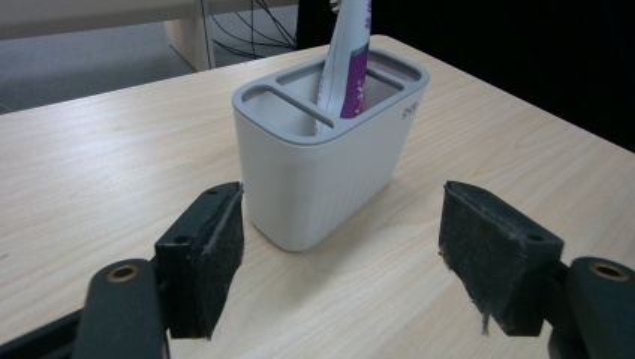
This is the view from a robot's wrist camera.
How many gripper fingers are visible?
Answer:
Two.
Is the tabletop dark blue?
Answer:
No, it's light wood-colored.
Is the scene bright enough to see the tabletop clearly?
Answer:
Yes, the tabletop is evenly lit and easy to see, though the top right background is very dark.
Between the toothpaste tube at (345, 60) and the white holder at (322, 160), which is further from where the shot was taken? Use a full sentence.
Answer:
Between the white holder at (322, 160) and the toothpaste tube at (345, 60), the greater distance from the camera belongs to the toothpaste tube.
